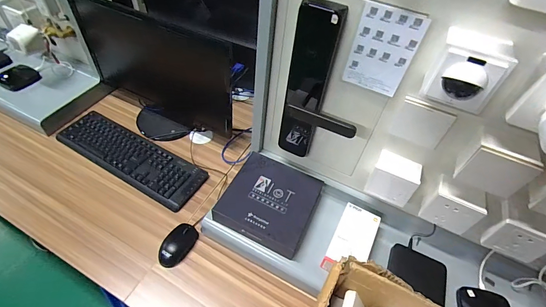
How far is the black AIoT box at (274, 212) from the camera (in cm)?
70.8
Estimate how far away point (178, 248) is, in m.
0.695
